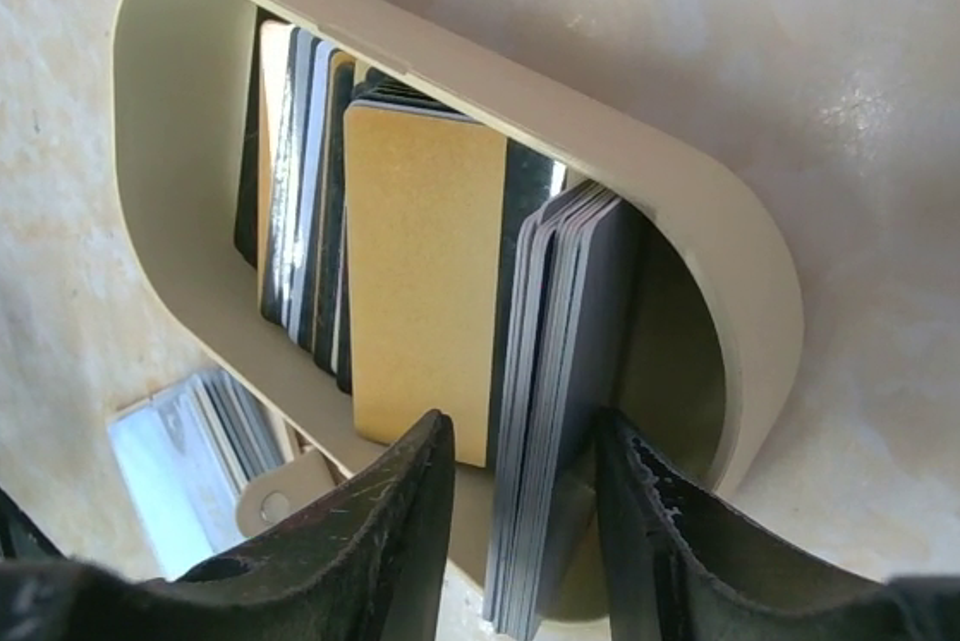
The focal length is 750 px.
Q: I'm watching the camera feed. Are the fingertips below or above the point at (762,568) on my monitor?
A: The fingertips appear above the point at (762,568) in the picture.
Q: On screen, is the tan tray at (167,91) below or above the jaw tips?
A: In the photo, the tan tray at (167,91) is above the jaw tips.
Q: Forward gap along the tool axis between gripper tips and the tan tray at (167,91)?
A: About 10.5 centimeters along the axis.
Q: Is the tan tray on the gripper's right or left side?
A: Easy: left.
